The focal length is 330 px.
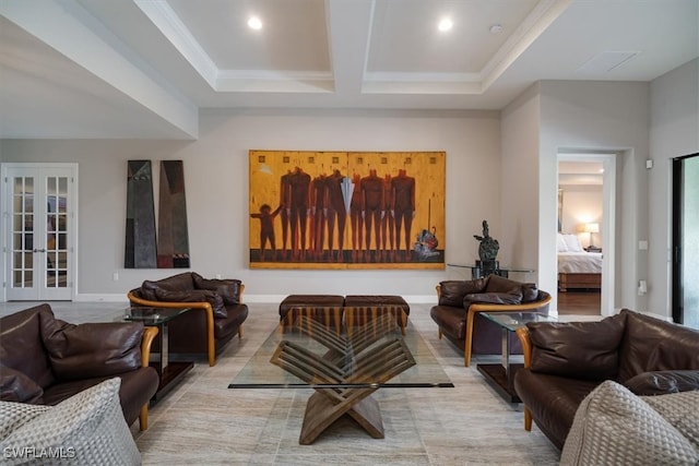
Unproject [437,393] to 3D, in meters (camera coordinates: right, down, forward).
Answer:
(0.71, 1.30, 2.70)

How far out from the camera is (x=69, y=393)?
1788 mm

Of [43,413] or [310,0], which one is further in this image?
[310,0]

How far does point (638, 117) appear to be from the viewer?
479 centimetres

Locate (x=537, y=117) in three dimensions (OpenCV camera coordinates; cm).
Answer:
(268, -165, 475)

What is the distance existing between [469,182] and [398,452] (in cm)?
487

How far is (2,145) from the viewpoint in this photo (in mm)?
5945

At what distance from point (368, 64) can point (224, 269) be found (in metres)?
4.07

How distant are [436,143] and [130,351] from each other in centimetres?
532

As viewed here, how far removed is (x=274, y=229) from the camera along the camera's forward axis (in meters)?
5.79

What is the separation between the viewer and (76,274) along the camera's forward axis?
19.2 ft

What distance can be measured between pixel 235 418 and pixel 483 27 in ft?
15.4

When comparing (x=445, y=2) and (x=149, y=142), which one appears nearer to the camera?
(x=445, y=2)

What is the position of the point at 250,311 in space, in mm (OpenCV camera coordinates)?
(-1559, 1240, 5258)

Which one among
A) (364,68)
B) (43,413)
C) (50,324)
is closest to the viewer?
(43,413)

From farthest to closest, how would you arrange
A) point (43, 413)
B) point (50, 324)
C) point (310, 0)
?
point (310, 0) > point (50, 324) > point (43, 413)

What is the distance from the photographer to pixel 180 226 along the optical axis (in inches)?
229

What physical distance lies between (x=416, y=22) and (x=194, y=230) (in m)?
4.68

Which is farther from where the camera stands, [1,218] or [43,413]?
[1,218]

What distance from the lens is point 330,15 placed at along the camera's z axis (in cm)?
328

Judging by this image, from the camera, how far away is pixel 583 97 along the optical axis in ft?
15.6

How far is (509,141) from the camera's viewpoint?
18.3 ft

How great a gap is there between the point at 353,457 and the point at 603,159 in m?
5.45
